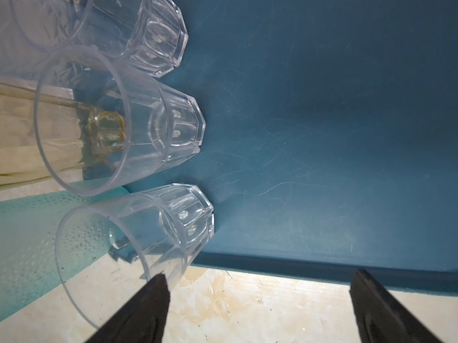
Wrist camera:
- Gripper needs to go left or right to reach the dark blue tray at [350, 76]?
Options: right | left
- right
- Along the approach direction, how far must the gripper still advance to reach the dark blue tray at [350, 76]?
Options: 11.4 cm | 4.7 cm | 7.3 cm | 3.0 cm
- 11.4 cm
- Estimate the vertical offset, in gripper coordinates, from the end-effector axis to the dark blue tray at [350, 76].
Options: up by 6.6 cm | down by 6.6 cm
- up by 6.6 cm
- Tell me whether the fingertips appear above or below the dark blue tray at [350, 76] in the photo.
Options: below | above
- below
